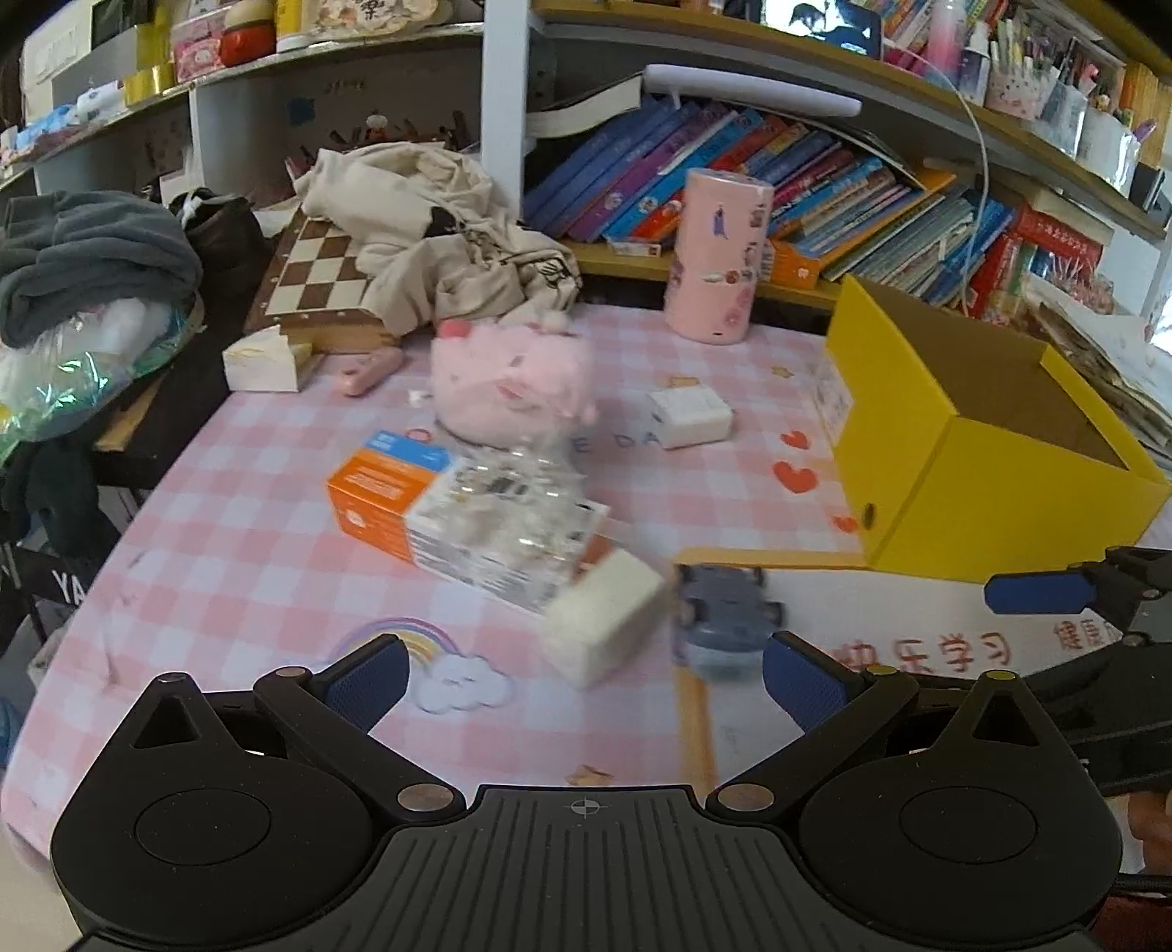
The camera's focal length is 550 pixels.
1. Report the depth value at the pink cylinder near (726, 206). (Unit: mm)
414 millimeters.
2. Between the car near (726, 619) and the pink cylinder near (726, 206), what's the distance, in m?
0.368 meters.
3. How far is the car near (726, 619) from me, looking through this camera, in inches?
8.6 inches.
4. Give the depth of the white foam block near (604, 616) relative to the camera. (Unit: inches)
8.8 inches.
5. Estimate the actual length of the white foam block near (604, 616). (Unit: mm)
63 millimeters.
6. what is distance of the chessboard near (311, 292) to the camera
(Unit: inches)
16.4 inches.
